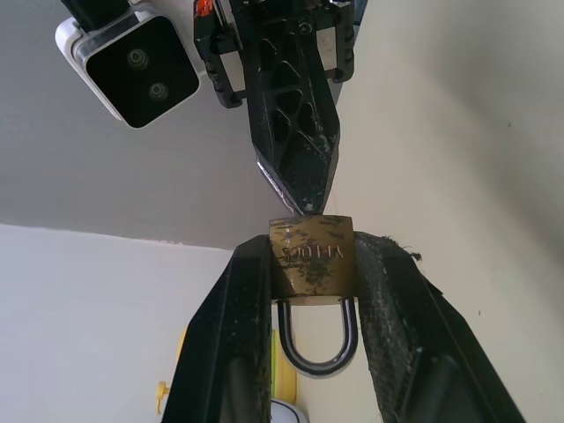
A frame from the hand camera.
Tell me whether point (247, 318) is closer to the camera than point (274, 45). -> Yes.
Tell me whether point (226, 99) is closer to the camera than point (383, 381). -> No.
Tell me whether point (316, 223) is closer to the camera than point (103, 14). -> Yes.
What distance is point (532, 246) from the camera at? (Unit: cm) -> 17.1 centimetres.
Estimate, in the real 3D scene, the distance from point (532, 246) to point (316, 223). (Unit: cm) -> 13.8 centimetres.
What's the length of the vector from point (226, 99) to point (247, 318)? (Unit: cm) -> 11.3 centimetres.
